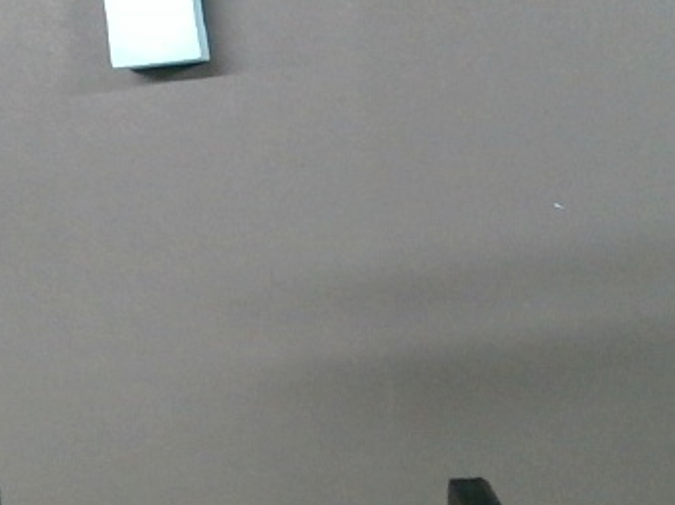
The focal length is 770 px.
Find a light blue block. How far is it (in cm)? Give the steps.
Position in the image: (154, 10)
Opposite edges: (107, 20), (203, 9)
Size in the image = sqrt((203 - 107)^2 + (20 - 9)^2) = 97 px
Physical size: about 6.2 cm
Distance = focal length * physical size / size in the image = 770 * 6.2 / 97 = 49.2 cm
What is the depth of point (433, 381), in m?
0.589
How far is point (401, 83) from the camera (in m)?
0.549
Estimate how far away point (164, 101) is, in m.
0.552
